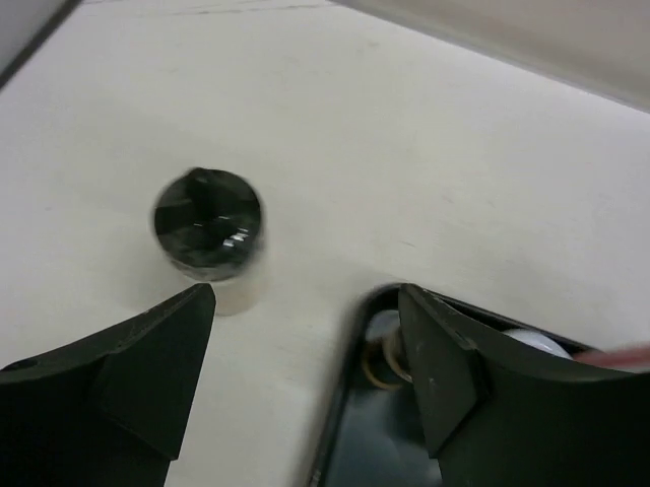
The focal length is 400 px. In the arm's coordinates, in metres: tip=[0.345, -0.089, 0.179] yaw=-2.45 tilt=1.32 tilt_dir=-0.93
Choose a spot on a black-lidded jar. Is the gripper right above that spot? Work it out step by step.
Black-lidded jar: pixel (208, 213)
Spot straight below the gripper: (274, 363)
Offset right in the picture ~ -0.047 m
Offset up in the picture ~ 0.064 m
Picture right, in the arm's axes = (cos(yaw), sin(yaw)) = (cos(-2.45), sin(-2.45)) = (-0.770, -0.638)
Picture up, in the arm's axes = (-sin(yaw), cos(yaw)) = (0.638, -0.770)
Move = offset right * picture right + offset up * picture up = -0.047 * (-0.770, -0.638) + 0.064 * (0.638, -0.770) = (0.077, -0.019) m
Target = tip + move = (0.345, -0.089) + (0.077, -0.019) = (0.422, -0.108) m
Length of the move = sqrt(0.077**2 + (-0.019)**2) = 0.079 m
Lined up (within 0.02 m)? 0.079 >= 0.02, so no
